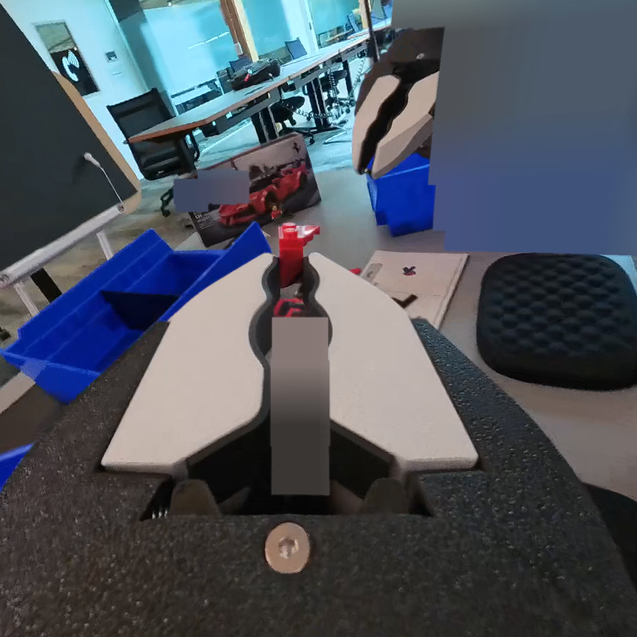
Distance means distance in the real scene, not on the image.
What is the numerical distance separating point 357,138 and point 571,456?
27.4 centimetres

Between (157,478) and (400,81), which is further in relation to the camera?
(400,81)

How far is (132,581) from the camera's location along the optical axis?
0.159 feet

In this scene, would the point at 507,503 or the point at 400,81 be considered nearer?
the point at 507,503

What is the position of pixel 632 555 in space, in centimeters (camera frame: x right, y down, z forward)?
(16.1, 12.1, 22.6)

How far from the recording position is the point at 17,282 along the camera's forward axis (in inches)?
17.87

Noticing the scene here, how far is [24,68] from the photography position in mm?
474

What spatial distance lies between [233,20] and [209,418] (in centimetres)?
521.0

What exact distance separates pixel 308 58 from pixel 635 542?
4.662 m

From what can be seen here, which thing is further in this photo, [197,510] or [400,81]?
[400,81]

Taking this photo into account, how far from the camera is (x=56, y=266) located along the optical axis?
312.0cm

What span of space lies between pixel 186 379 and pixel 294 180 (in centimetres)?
73.1

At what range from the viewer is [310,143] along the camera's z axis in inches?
160.40

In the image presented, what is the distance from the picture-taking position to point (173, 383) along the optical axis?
7.8cm

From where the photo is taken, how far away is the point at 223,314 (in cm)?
9.6

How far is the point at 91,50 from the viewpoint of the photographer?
430.1cm

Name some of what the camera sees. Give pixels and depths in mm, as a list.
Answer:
- red lego assembly [294,246]: 127 mm

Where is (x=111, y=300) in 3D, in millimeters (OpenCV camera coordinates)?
(-300, -29, 521)
